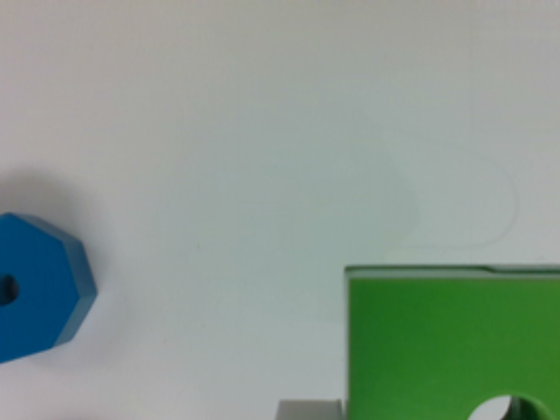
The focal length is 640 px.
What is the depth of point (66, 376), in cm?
34.6
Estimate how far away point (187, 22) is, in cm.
34.5
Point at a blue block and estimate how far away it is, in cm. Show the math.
Location: (42, 280)
Opposite edges: (45, 223), (45, 349)
Size in the image = 349 - 223 = 126 px
True size ~ 6.2 cm
Depth = focal length * true size / size in the image = 640 * 6.2 / 126 = 31.5 cm
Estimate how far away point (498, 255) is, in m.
0.35
